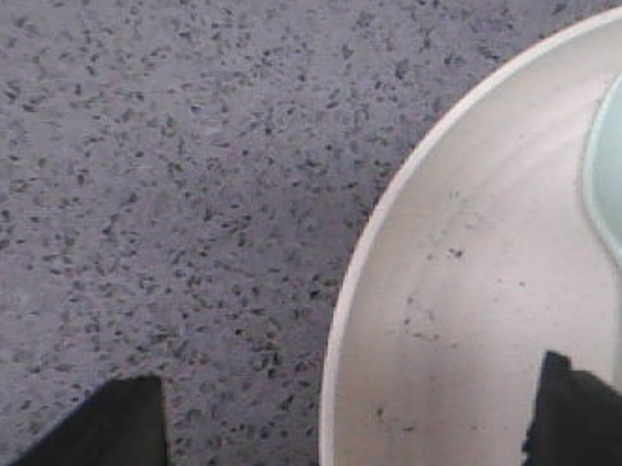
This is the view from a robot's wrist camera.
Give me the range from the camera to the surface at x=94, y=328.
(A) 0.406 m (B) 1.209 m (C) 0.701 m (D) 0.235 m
(D)
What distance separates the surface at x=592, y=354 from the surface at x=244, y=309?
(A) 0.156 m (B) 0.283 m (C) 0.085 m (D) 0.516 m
(C)
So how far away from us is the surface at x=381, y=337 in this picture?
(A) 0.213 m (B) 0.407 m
(A)
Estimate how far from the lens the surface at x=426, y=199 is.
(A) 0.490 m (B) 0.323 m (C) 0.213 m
(C)
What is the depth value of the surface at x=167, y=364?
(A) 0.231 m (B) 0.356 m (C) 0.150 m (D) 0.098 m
(A)
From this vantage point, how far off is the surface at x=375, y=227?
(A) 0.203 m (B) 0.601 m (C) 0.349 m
(A)
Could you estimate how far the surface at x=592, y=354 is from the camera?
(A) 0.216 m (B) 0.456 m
(A)
